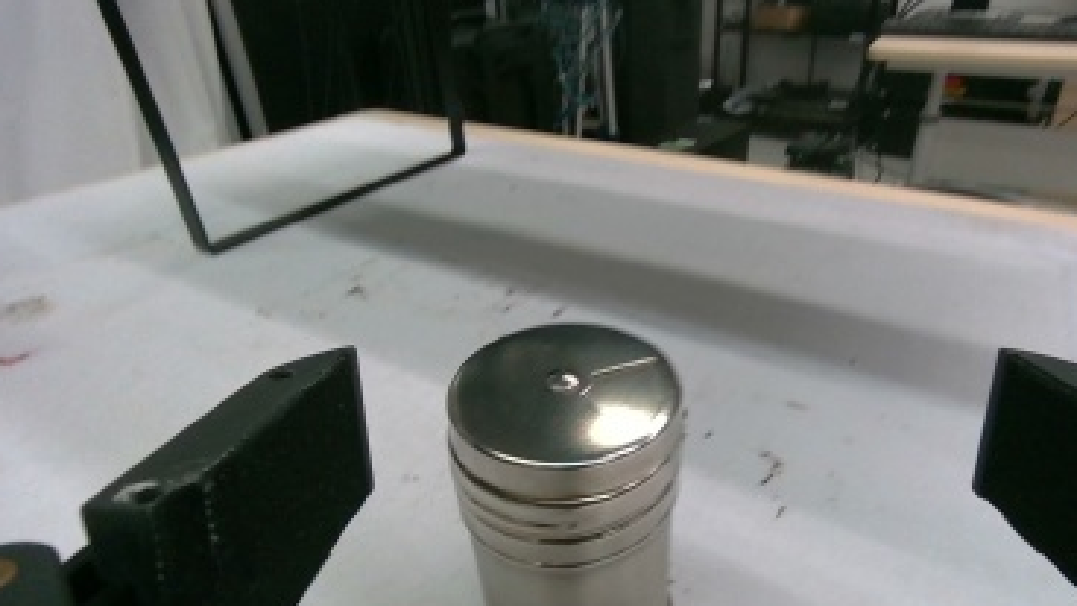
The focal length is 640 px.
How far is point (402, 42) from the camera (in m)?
1.28
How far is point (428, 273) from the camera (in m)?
0.32
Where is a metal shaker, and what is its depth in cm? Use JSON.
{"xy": [566, 393], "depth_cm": 10.7}
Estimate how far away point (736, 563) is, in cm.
17.2
